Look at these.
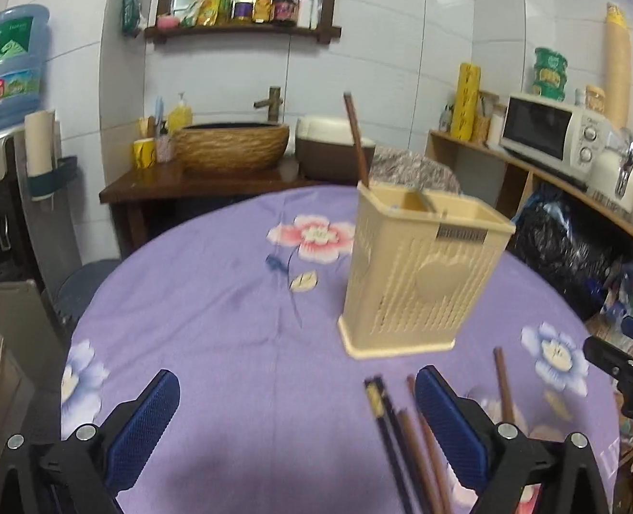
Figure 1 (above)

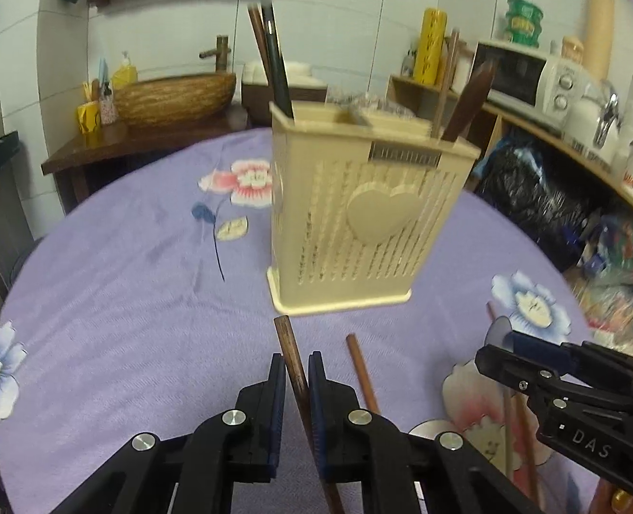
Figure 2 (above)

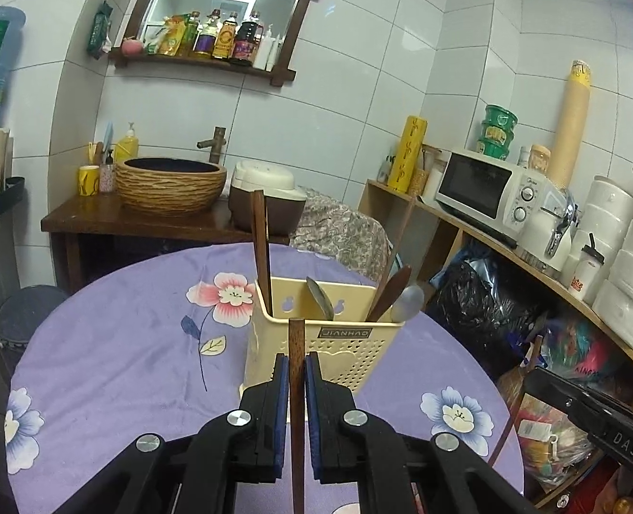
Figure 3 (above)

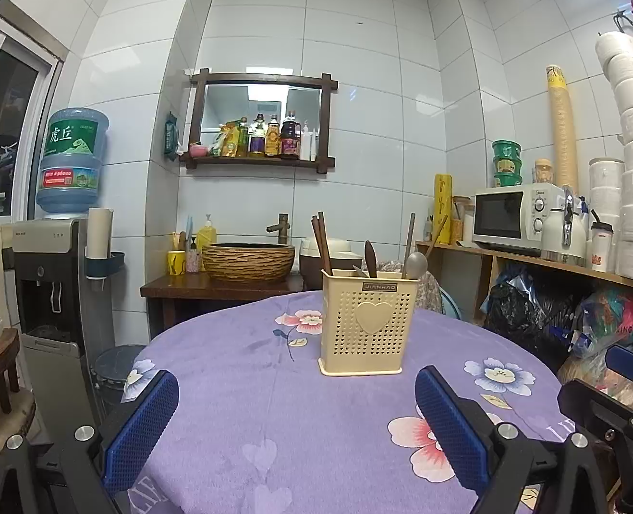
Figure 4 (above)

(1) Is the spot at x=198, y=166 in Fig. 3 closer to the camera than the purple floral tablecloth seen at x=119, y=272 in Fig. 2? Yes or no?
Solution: No
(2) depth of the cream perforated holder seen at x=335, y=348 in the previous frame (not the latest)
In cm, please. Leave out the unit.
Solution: 26.2
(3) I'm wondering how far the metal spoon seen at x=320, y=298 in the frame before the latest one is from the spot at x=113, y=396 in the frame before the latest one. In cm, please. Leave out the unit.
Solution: 25.8
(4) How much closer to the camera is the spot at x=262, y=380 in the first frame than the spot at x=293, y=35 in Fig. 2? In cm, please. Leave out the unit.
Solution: 68.9
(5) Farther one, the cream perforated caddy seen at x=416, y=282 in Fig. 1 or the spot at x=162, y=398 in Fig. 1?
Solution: cream perforated caddy seen at x=416, y=282 in Fig. 1
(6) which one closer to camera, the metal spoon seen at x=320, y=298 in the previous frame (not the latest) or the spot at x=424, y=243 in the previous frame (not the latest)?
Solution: metal spoon seen at x=320, y=298 in the previous frame (not the latest)
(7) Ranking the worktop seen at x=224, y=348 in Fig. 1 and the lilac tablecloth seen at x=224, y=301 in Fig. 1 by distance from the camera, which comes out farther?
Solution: lilac tablecloth
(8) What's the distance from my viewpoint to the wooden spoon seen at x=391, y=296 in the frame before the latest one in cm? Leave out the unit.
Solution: 25.6
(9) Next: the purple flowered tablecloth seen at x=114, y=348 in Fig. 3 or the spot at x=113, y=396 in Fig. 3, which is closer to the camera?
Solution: spot at x=113, y=396 in Fig. 3
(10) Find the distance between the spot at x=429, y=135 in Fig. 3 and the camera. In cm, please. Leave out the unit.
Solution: 130.1
